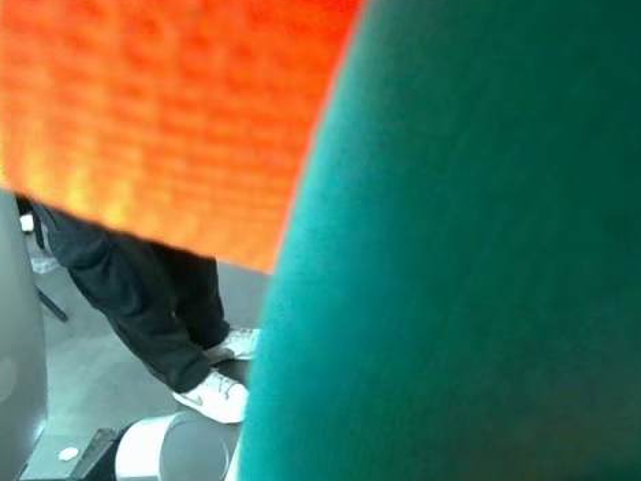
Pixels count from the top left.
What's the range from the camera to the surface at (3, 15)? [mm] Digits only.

48

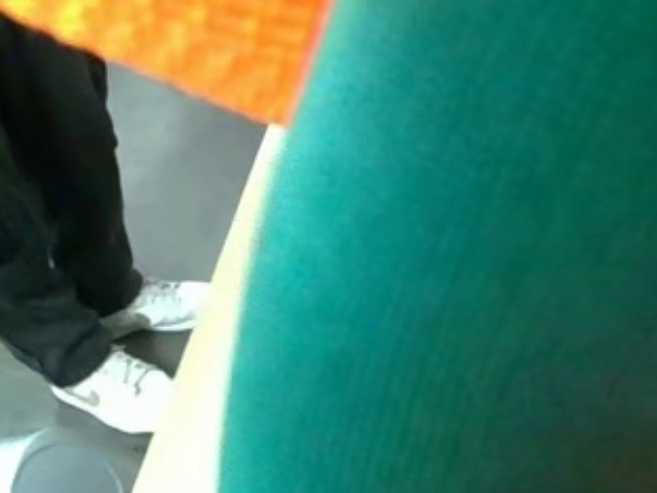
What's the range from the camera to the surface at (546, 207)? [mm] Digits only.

44

